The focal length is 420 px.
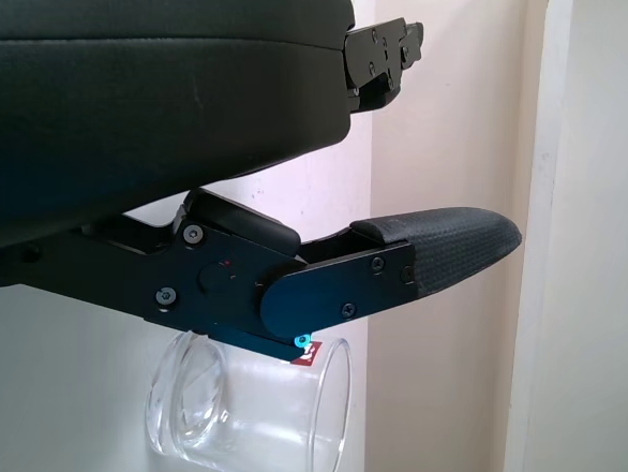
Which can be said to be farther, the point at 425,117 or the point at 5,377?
the point at 425,117

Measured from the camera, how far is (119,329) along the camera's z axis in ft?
0.432

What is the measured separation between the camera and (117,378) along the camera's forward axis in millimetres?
132

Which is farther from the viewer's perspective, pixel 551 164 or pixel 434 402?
pixel 434 402

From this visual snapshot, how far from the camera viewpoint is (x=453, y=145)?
13.21 inches

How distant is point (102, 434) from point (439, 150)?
0.984ft

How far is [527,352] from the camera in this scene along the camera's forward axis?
0.293 meters

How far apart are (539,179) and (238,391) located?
0.747 feet

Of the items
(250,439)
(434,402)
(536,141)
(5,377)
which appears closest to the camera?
(5,377)

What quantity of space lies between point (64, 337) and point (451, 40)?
325 millimetres

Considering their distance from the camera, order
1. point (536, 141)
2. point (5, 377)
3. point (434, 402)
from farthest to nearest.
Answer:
point (434, 402) > point (536, 141) > point (5, 377)

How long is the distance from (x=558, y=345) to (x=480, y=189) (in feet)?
0.513

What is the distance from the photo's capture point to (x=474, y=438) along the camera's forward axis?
372 millimetres

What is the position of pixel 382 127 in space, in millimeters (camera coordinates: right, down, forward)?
(58, -93, 356)

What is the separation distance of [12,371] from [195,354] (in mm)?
65

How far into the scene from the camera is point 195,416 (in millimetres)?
159

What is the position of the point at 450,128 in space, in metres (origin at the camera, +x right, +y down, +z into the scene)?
(0.109, -0.086, 0.334)

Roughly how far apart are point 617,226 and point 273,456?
330 millimetres

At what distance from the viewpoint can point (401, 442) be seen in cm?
40.6

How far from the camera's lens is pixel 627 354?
35.0 centimetres

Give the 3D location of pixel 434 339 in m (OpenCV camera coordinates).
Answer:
(0.106, 0.091, 0.372)

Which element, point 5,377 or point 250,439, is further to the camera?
point 250,439

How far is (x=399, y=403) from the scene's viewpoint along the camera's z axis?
1.309 ft
